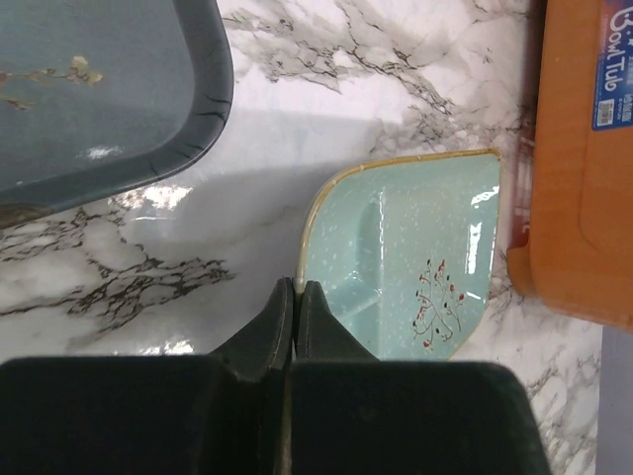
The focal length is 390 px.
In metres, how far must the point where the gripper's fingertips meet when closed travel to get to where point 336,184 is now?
0.043

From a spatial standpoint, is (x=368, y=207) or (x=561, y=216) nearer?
(x=368, y=207)

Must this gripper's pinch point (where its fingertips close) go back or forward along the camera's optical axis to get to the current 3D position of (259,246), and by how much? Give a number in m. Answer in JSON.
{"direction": "forward", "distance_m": 0.049}

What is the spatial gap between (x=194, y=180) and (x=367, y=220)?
8.3cm

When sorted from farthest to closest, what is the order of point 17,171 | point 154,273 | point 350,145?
1. point 350,145
2. point 154,273
3. point 17,171

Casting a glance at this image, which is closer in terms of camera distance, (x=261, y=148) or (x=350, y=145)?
(x=261, y=148)

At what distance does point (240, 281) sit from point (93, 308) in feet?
0.214

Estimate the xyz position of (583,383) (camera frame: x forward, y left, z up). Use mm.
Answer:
(508, -350, -187)

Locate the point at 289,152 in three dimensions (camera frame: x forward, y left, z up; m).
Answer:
(0.205, 0.016, 0.047)

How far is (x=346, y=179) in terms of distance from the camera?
0.154 m

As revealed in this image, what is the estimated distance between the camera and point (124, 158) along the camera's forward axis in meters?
0.152

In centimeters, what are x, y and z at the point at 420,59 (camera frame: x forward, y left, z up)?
(26.4, -7.0, 12.5)

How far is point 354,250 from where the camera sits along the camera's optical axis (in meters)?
0.185

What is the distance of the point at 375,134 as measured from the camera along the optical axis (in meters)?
0.242

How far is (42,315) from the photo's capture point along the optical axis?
14.4cm

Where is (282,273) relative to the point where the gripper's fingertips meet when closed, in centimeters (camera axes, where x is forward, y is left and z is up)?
(5.9, 1.3, 0.2)

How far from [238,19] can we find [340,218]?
10.8 centimetres

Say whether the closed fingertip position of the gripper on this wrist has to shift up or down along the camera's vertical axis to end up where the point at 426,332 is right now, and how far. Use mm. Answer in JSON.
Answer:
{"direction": "down", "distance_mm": 40}

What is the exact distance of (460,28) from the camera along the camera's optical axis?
0.289 meters

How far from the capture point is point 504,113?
1.104ft

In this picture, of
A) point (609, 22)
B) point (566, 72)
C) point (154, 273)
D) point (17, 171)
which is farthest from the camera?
point (566, 72)

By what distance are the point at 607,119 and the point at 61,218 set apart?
35.0 cm

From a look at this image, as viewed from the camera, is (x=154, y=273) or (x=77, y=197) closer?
(x=77, y=197)

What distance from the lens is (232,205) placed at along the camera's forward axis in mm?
188

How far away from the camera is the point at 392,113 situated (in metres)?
0.250

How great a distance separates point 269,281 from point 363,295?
0.164 ft

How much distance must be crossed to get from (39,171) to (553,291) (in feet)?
1.180
